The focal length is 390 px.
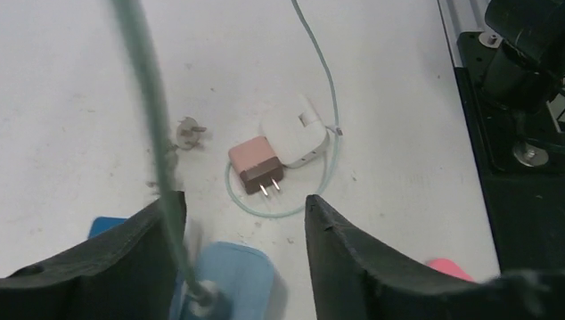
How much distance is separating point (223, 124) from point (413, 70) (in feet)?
0.761

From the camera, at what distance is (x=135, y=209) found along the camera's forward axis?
0.374m

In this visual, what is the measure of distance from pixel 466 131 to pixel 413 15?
0.632 ft

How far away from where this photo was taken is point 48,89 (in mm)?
468

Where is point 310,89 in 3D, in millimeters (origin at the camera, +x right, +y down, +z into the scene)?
(32, -82, 451)

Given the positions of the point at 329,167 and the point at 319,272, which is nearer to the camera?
the point at 319,272

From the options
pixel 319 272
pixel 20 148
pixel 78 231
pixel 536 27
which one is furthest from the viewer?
pixel 20 148

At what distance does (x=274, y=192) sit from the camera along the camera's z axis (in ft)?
1.244

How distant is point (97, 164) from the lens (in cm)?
40.4

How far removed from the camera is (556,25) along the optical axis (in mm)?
303

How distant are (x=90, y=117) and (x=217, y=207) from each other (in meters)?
0.203

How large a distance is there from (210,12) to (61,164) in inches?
11.36

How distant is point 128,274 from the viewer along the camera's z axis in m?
0.090

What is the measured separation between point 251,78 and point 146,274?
383 millimetres

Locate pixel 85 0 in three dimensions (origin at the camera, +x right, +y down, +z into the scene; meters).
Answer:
(-0.305, -0.247, 0.571)

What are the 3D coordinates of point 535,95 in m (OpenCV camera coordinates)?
(0.242, -0.062, 0.383)

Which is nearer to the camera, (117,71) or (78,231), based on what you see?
(78,231)

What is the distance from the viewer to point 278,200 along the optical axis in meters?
0.374

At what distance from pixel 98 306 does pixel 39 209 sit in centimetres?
37.1

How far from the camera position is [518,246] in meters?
0.342

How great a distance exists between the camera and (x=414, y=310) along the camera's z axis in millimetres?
50

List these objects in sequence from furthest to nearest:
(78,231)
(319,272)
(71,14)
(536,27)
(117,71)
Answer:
(71,14)
(117,71)
(78,231)
(536,27)
(319,272)
